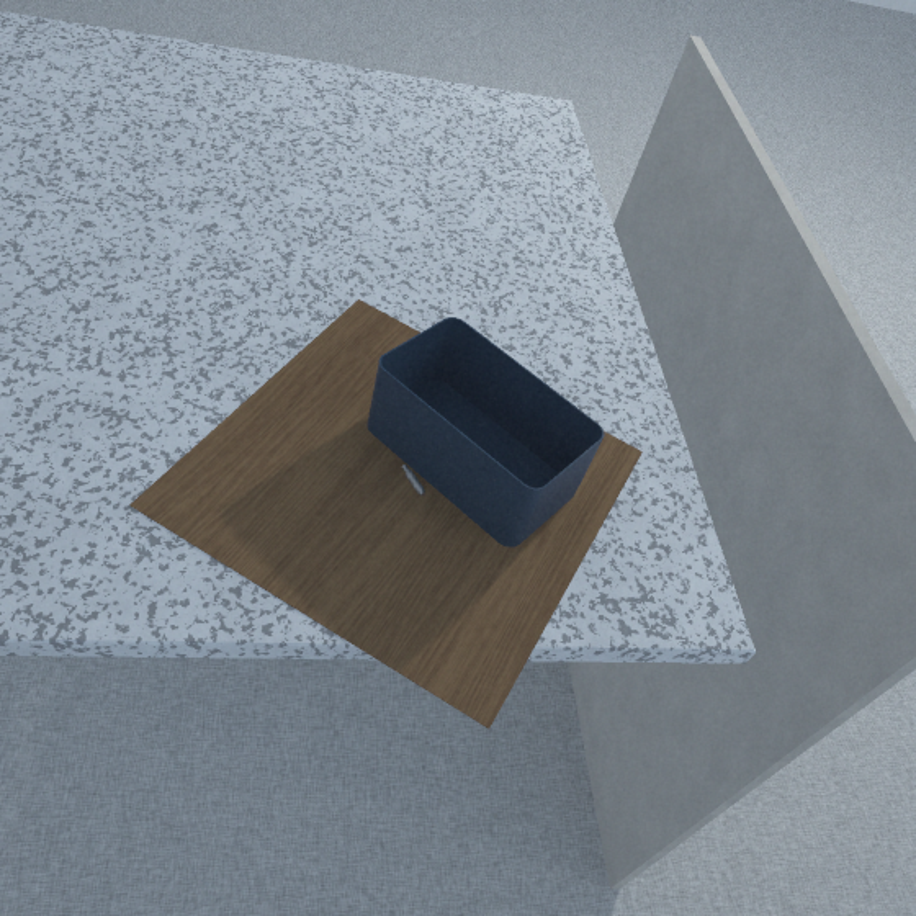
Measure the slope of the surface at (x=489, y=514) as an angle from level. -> Around 90 deg
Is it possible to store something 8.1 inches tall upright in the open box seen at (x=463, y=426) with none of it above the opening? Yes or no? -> No
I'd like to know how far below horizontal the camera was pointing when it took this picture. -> Around 49 deg
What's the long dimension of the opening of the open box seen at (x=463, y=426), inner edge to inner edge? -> Around 8.5 inches
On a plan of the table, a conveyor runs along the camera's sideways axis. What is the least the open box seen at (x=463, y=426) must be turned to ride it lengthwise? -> Around 42 deg
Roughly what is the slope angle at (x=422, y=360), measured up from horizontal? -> Around 90 deg
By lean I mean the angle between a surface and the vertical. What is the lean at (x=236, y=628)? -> Around 90 deg
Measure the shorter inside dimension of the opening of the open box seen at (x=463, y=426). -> Around 4.8 inches
